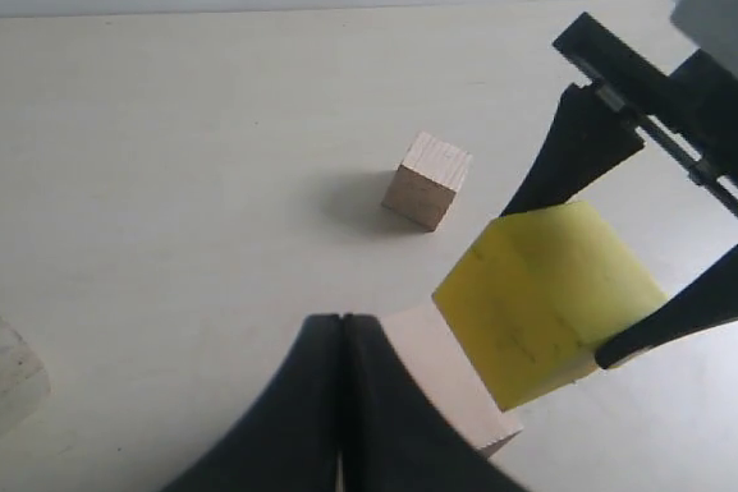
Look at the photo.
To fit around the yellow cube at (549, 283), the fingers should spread 81 mm.
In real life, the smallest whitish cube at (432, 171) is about 69 mm long.
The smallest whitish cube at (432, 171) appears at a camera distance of 479 mm.
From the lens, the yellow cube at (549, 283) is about 243 mm away.
